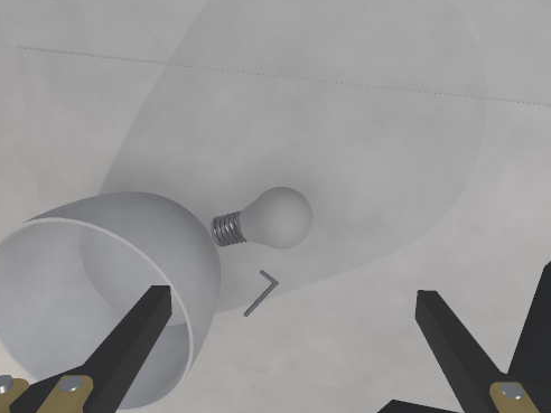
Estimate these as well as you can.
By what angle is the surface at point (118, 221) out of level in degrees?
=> 88
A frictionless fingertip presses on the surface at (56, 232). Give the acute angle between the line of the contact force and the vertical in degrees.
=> 79
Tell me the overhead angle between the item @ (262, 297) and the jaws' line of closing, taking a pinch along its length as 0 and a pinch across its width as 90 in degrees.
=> 53
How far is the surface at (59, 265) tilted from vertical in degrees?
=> 13
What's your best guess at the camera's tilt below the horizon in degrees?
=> 65
